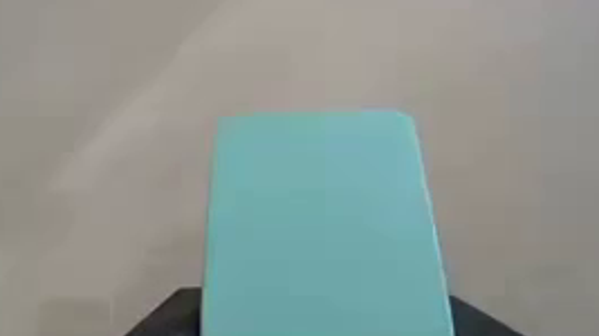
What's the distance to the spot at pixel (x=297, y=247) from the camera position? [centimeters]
9.2 cm.
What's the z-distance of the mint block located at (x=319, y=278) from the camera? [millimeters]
89 mm.
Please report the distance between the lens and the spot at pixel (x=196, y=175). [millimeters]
212 mm.
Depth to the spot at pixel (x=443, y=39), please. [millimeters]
227 mm.
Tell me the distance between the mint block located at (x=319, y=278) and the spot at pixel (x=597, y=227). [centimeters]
16.1 cm.
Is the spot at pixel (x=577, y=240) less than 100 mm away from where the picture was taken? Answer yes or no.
No.
